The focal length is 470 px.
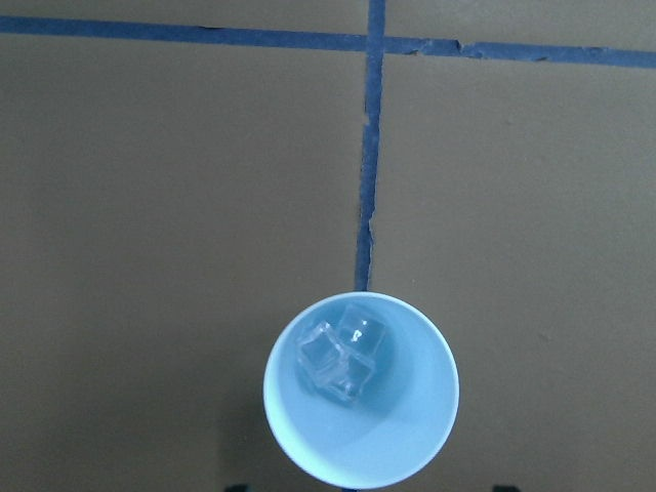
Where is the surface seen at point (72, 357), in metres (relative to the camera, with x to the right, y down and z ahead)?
(-0.146, 0.064, 0.268)

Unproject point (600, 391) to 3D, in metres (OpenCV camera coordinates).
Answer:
(0.155, 0.084, 0.271)

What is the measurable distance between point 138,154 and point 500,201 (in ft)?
0.687

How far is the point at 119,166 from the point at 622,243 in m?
0.293

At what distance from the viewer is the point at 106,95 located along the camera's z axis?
0.891ft

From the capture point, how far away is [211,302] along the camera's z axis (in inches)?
10.63

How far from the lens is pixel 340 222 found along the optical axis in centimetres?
27.2

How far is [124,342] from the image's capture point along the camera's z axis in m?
0.269

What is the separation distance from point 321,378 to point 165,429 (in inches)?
3.70

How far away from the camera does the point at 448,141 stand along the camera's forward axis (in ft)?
0.896

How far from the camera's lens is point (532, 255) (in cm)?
27.3

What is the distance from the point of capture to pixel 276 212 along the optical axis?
27.1 cm

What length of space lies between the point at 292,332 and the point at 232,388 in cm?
9.2

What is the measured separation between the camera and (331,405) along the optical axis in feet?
0.825

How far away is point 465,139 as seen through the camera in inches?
10.76

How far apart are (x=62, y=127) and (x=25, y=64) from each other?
0.141 ft

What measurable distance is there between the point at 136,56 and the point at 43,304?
5.96 inches

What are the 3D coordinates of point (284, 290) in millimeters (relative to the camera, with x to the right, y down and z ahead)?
(-26, 26, 270)
